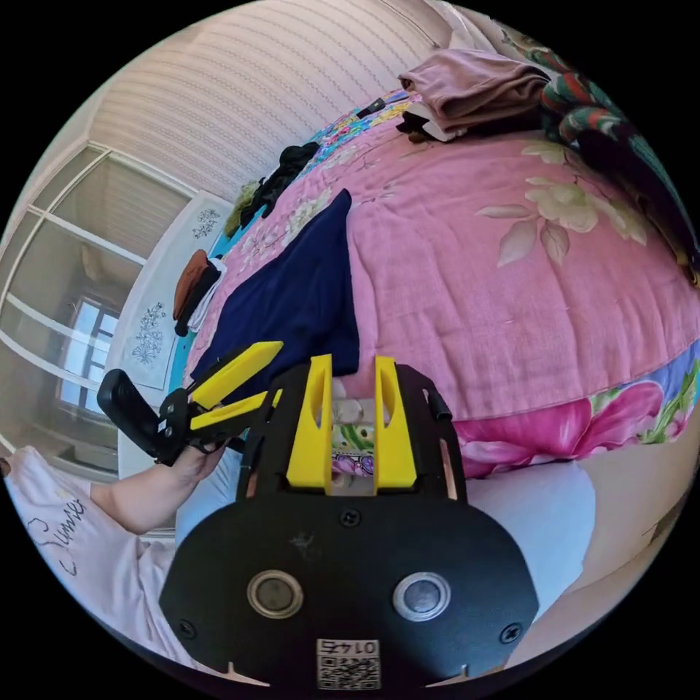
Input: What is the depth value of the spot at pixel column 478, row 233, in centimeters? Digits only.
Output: 14
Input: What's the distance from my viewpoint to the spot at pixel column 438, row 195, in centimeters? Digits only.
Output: 18
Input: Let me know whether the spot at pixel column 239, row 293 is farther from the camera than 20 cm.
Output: yes
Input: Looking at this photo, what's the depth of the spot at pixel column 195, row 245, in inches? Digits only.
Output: 47
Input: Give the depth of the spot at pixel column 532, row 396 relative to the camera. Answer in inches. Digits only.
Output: 4
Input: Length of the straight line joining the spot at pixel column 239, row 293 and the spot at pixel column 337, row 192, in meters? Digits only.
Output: 0.32
